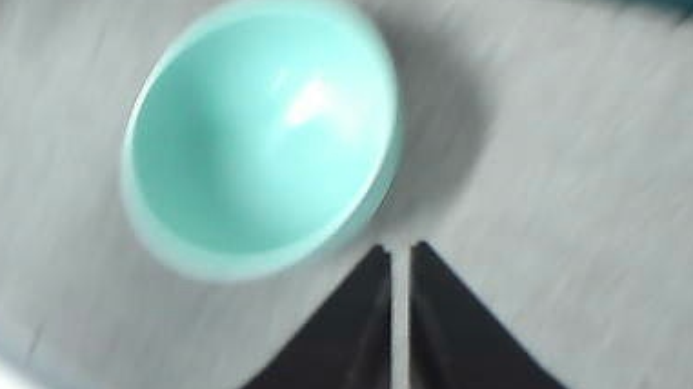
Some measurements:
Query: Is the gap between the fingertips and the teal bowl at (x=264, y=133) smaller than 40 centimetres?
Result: yes
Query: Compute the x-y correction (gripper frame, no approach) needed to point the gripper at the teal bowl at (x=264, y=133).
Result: left: 6.2 centimetres and down: 9.4 centimetres
